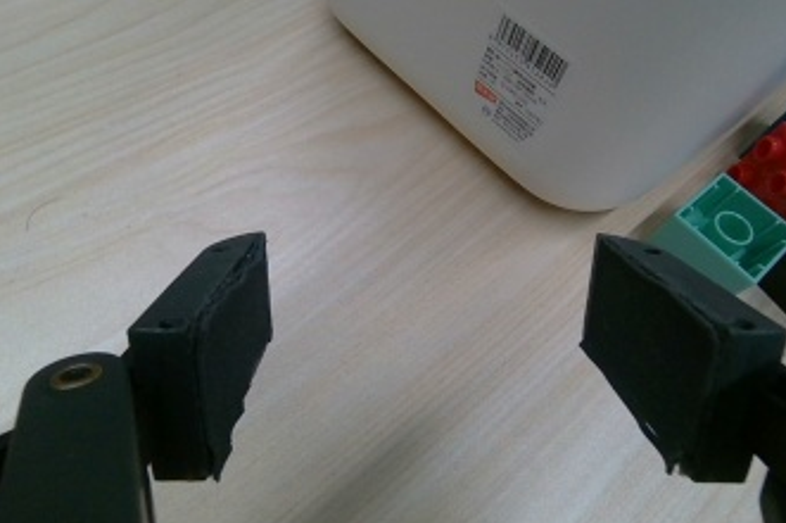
Is the label located up or down from the teal brick at pixel <727, 236>, as seen in the picture?
(A) down
(B) up

(B) up

Horizontally, relative to the label, is the teal brick at pixel <727, 236> left or right in the picture?
(A) left
(B) right

(B) right

For grasp planning: is the width of the label more than 10 mm?
(A) Yes
(B) No

(A) Yes

